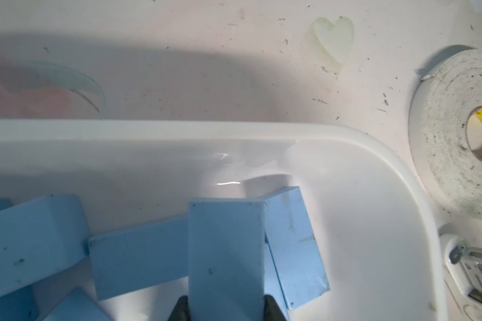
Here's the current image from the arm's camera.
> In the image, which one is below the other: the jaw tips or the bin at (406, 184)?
The jaw tips
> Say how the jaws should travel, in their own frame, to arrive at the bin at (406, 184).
Right by 7.3 cm, up by 4.1 cm, forward by 1.7 cm
